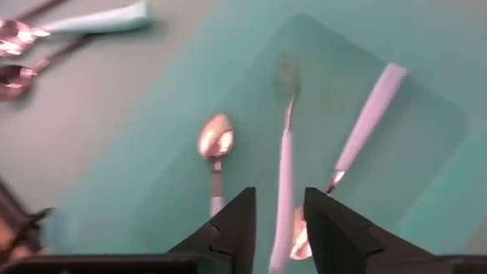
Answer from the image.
**Question:** Which of the pale-handled spoon at pixel (388, 85) or the all-metal spoon at pixel (10, 78) does not have the other one to its left, from the camera's view?
**Answer:** The all-metal spoon.

**Question:** From the camera's view, which side of the gripper is the pale-handled spoon at pixel (388, 85) on, right or left?
**Answer:** Right.

**Question:** A tight bounding box around the all-metal spoon at pixel (10, 78) must grow to also include the handle at pixel (282, 244). Which side edge has to be pushed outward, the left or right one?
**Answer:** Right.

**Question:** To centre the teal bin at pixel (434, 173) in the frame, would a right or left pan of the camera help?
**Answer:** Right.

